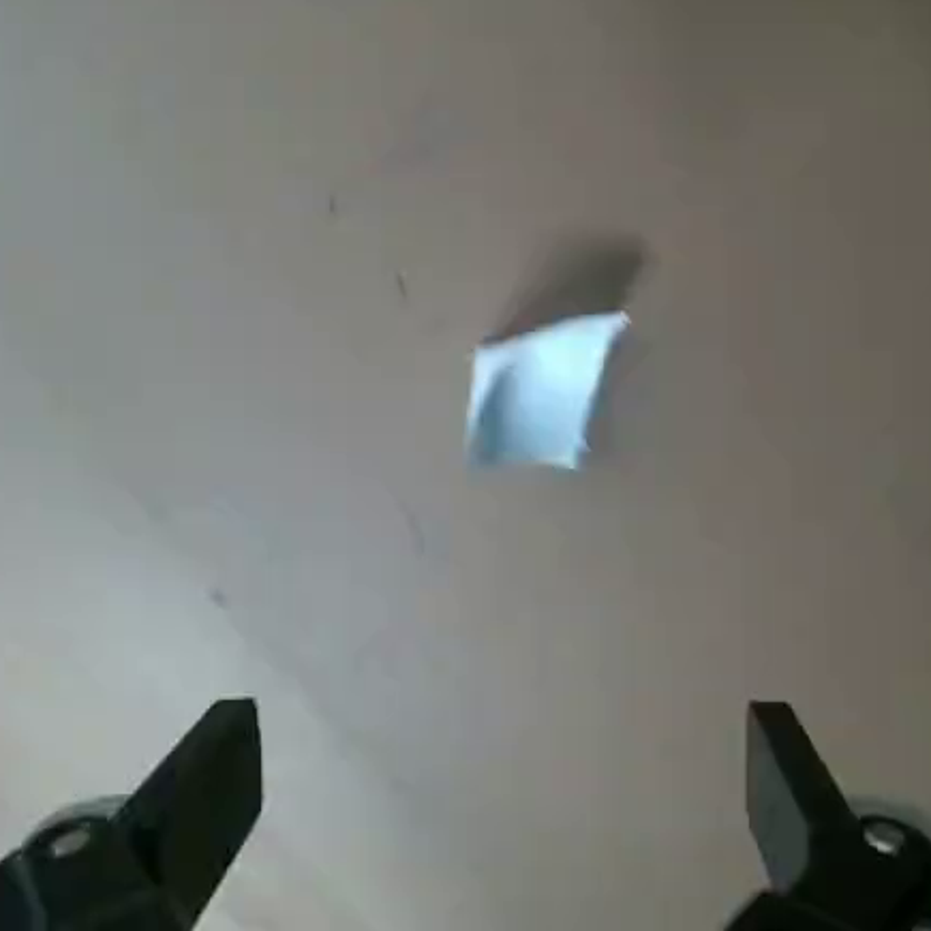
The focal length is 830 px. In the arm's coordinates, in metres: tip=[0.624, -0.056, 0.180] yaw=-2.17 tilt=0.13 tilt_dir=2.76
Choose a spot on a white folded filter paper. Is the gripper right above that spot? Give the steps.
White folded filter paper: pixel (548, 390)
Spot straight below the gripper: (521, 454)
Gap right in the picture ≈ 0.011 m
Gap up in the picture ≈ 0.028 m
Picture right, in the arm's axes = (cos(yaw), sin(yaw)) = (cos(-2.17), sin(-2.17)) = (-0.564, -0.826)
Picture up, in the arm's axes = (-sin(yaw), cos(yaw)) = (0.826, -0.564)
Move = gap right × picture right + gap up × picture up = 0.011 × (-0.564, -0.826) + 0.028 × (0.826, -0.564) = (0.017, -0.025) m
Target = tip + move = (0.624, -0.056) + (0.017, -0.025) = (0.641, -0.081) m
Length of the move = √(0.017² + (-0.025)²) = 0.030 m
Lined up (within 0.02 m)? 0.030 ≥ 0.02, so no
